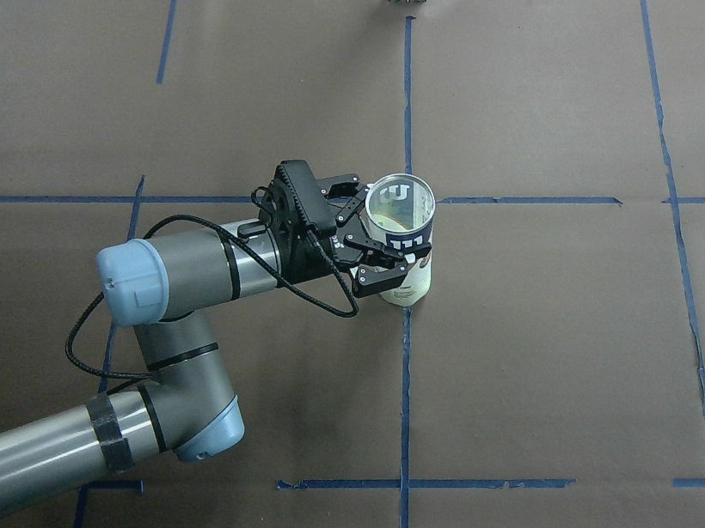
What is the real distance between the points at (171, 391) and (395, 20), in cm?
71.4
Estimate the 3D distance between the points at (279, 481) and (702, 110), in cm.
84.1
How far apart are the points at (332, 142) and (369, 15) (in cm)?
25.5
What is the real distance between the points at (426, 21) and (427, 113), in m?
0.19
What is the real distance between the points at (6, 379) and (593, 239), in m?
0.83
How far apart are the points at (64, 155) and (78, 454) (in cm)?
55.0
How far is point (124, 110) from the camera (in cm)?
94.5
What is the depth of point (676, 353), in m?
0.82
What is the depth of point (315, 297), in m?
0.85
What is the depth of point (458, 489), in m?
0.76
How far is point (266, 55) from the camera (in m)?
0.99
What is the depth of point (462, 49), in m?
1.00
